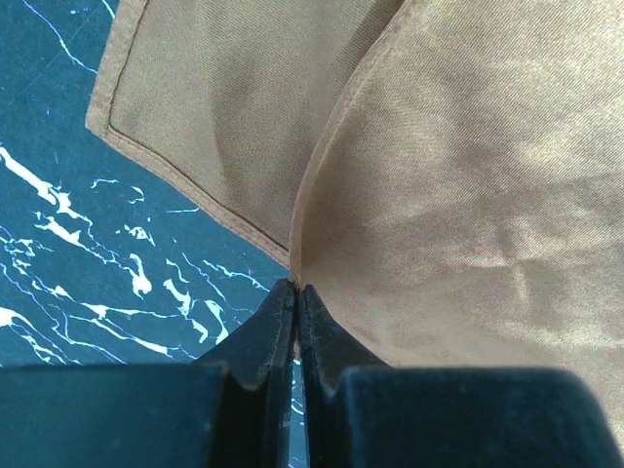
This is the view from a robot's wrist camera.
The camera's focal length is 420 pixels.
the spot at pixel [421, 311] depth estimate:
0.158 m
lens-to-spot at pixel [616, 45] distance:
0.107 m
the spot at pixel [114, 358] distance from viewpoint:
0.215 m
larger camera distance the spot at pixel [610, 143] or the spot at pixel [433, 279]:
the spot at pixel [433, 279]
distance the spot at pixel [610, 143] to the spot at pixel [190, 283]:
0.154 m
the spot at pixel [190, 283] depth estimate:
0.177 m
